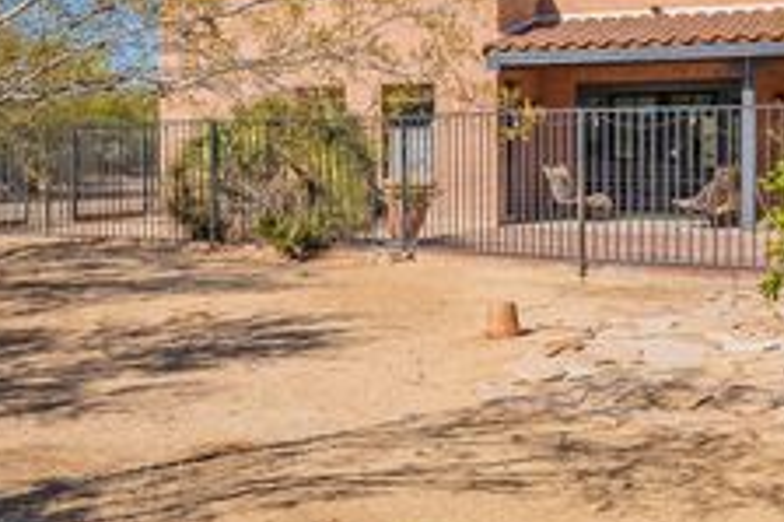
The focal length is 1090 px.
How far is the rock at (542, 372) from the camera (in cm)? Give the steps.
Endpoints: (514, 373), (563, 366)
Real size ≈ 33.4 cm
Apparent size = √((563 − 514)² + (373 − 366)²) = 49 px
Distance = focal length × real size ÷ apparent size = 1090 × 33.4 ÷ 49 = 743.0 cm
